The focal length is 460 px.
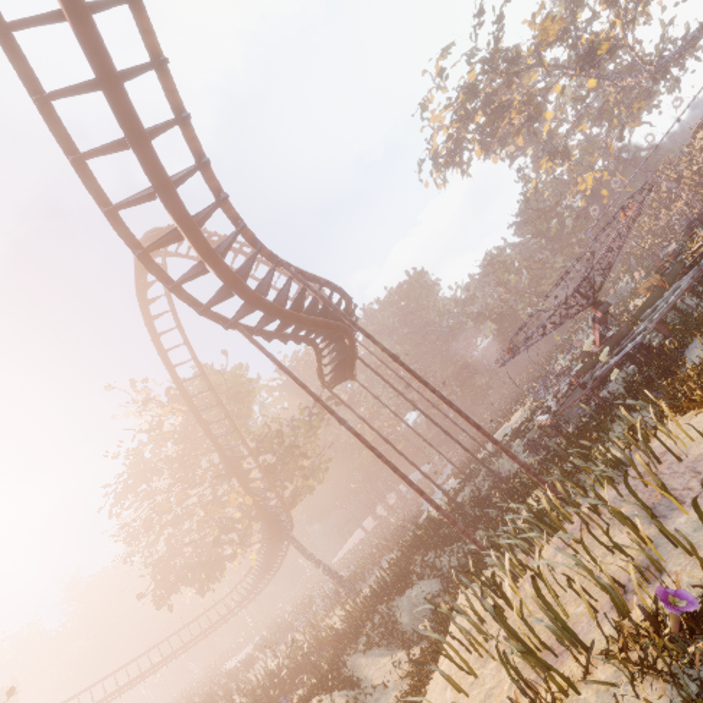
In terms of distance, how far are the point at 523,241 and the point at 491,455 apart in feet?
182

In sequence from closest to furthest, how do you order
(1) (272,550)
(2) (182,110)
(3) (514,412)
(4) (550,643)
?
1. (4) (550,643)
2. (2) (182,110)
3. (1) (272,550)
4. (3) (514,412)

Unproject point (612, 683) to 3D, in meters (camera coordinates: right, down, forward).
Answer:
(2.41, 3.08, 4.00)

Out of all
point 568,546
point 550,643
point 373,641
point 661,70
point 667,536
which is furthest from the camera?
point 661,70

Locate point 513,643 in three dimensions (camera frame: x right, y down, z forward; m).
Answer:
(1.76, 3.18, 4.77)

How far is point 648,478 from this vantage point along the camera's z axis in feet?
27.4

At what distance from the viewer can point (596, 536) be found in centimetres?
780

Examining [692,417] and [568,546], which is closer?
[568,546]

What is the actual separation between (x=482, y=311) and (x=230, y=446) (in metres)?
61.1

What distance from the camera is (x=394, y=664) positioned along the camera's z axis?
525 inches

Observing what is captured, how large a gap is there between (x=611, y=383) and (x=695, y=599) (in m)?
16.1

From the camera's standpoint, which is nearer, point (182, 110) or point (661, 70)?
point (182, 110)

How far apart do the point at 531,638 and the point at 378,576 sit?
50.7 ft

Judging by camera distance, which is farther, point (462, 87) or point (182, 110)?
point (462, 87)

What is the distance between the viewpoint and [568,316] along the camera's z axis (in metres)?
22.7

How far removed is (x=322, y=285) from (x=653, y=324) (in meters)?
11.1

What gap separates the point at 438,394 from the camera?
433 inches

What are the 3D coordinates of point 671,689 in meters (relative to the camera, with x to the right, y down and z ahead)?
(2.63, 2.78, 3.53)

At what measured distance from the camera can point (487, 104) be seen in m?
41.8

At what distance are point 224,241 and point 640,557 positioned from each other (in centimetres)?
974

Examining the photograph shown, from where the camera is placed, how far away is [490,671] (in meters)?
6.91

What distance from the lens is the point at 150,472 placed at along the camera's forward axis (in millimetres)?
27341

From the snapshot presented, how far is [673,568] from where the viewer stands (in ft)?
17.9
